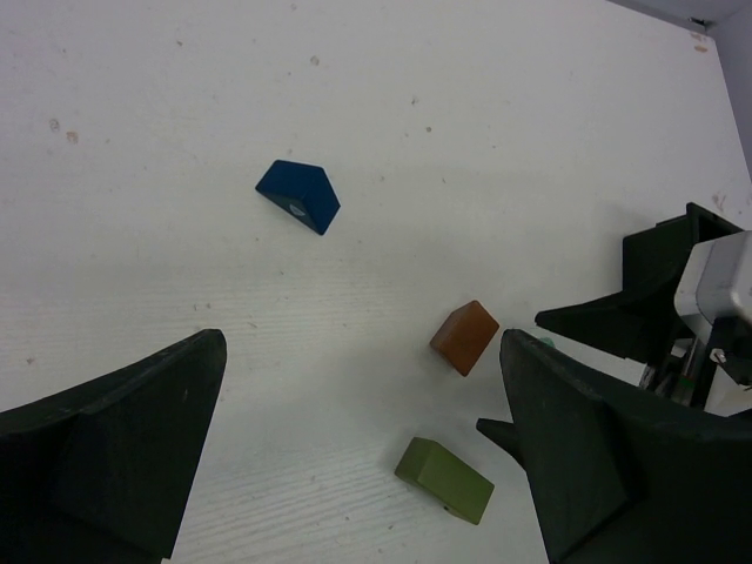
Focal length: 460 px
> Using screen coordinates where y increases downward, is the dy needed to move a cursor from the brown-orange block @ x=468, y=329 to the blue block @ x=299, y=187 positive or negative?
Negative
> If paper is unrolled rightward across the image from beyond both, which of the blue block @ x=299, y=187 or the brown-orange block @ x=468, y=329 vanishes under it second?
The brown-orange block
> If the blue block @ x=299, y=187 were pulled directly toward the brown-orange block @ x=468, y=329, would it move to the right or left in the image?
Right
